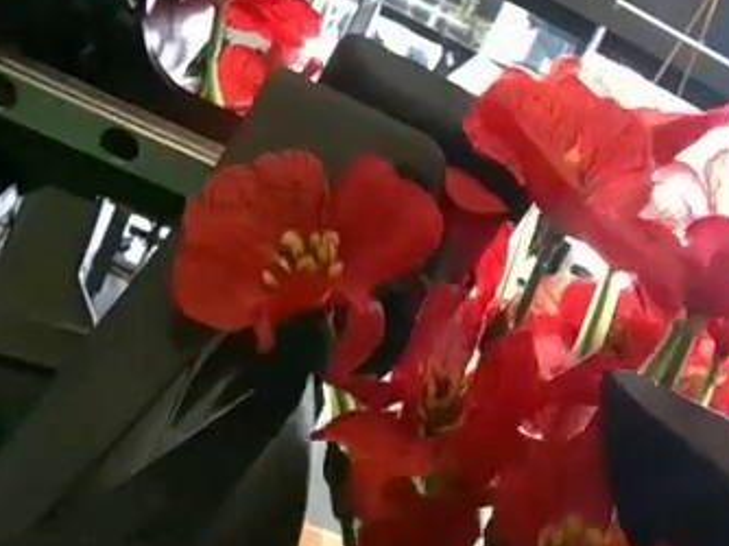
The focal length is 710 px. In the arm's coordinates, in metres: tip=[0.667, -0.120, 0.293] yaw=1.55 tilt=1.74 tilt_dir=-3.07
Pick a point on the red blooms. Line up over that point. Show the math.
Red blooms: pixel (498, 448)
Going straight down, the gripper lands at: (474, 406)
Offset right in the picture ≈ 0.001 m
Offset up in the picture ≈ -0.015 m
Picture right, in the arm's axes = (cos(yaw), sin(yaw)) = (cos(1.55), sin(1.55)) = (0.021, 1.000)
Picture up, in the arm's axes = (-sin(yaw), cos(yaw)) = (-1.000, 0.021)
Move = offset right × picture right + offset up × picture up = 0.001 × (0.021, 1.000) + (-0.015) × (-1.000, 0.021) = (0.015, 0.001) m
New position = tip + move = (0.667, -0.120) + (0.015, 0.001) = (0.682, -0.119) m
Length of the move = √(0.015² + 0.001²) = 0.015 m
Lined up before the move (within 0.02 m)? 0.015 < 0.02, so yes
